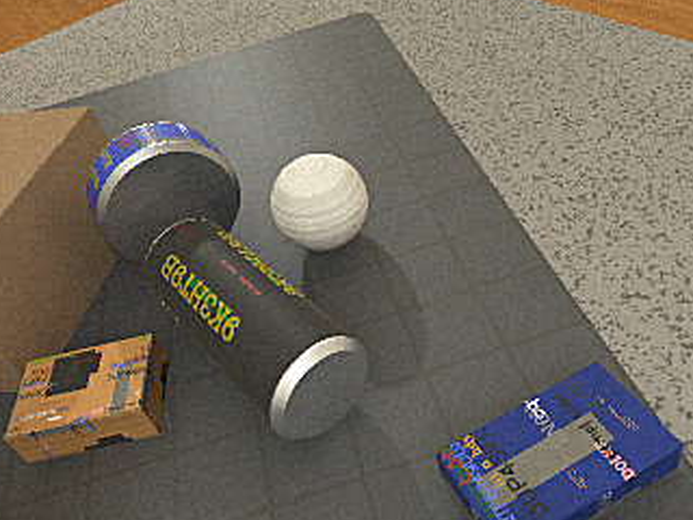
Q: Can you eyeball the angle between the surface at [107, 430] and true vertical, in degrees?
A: approximately 0 deg
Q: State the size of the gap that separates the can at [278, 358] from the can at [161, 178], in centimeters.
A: approximately 2 cm
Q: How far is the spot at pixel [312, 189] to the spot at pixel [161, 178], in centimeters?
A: approximately 9 cm
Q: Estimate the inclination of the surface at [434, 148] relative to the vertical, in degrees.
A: approximately 90 deg
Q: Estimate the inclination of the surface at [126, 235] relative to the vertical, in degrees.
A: approximately 0 deg
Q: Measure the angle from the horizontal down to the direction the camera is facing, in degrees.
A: approximately 43 deg
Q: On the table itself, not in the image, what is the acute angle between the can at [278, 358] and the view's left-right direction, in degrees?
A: approximately 51 deg
